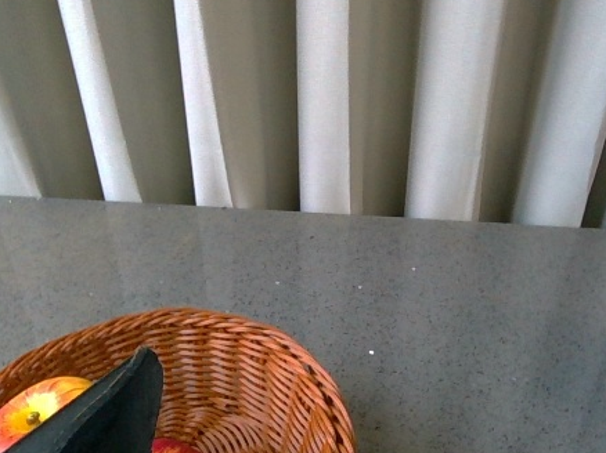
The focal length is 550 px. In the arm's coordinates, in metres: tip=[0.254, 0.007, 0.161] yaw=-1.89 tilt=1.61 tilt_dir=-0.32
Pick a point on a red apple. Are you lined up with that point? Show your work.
Red apple: at (49, 395)
Spot straight below the gripper: below the picture
Offset right in the picture ~ -0.167 m
Offset up in the picture ~ 0.162 m
Picture right, in the arm's axes = (cos(yaw), sin(yaw)) = (cos(-1.89), sin(-1.89)) = (-0.314, -0.949)
Picture up, in the arm's axes = (-sin(yaw), cos(yaw)) = (0.949, -0.314)
Move = offset right * picture right + offset up * picture up = -0.167 * (-0.314, -0.949) + 0.162 * (0.949, -0.314) = (0.206, 0.108) m
Goal = tip + move = (0.254, 0.007) + (0.206, 0.108) = (0.460, 0.115) m
Distance to move = sqrt(0.206**2 + 0.108**2) = 0.233 m
Lined up (within 0.02 m)? 0.233 >= 0.02, so no
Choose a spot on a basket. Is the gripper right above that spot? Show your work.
Basket: at (249, 397)
Spot straight below the gripper: below the picture
Offset right in the picture ~ -0.059 m
Offset up in the picture ~ 0.214 m
Picture right, in the arm's axes = (cos(yaw), sin(yaw)) = (cos(-1.89), sin(-1.89)) = (-0.314, -0.949)
Picture up, in the arm's axes = (-sin(yaw), cos(yaw)) = (0.949, -0.314)
Move = offset right * picture right + offset up * picture up = -0.059 * (-0.314, -0.949) + 0.214 * (0.949, -0.314) = (0.222, -0.011) m
Goal = tip + move = (0.254, 0.007) + (0.222, -0.011) = (0.476, -0.004) m
Distance to move = sqrt(0.222**2 + (-0.011)**2) = 0.222 m
Lined up (within 0.02 m)? 0.222 >= 0.02, so no
